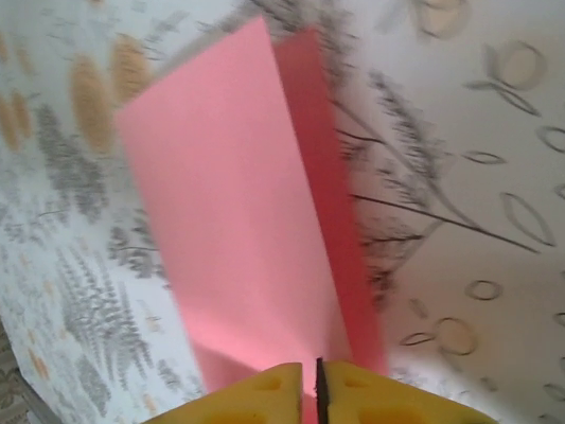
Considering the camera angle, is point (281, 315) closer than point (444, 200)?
No

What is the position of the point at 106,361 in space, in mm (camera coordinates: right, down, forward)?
(-118, 101, 282)

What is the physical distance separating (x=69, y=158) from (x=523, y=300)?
0.725ft

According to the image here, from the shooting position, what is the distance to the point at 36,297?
1.263 ft

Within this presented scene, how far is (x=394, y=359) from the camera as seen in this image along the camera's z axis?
10.1cm

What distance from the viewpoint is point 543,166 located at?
0.066m

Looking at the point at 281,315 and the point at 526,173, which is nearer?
the point at 526,173

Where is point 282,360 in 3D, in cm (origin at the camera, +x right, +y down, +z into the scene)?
(0.0, 5.0, 13.7)

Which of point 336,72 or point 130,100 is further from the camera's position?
point 130,100

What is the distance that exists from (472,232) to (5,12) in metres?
0.262

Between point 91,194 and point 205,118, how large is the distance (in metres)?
0.113

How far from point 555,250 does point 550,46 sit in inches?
1.32

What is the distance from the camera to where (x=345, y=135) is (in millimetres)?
94

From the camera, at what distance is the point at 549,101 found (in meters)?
0.063

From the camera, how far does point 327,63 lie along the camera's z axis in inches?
3.62

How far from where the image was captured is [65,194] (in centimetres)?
24.5

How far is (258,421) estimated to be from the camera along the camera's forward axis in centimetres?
6.9
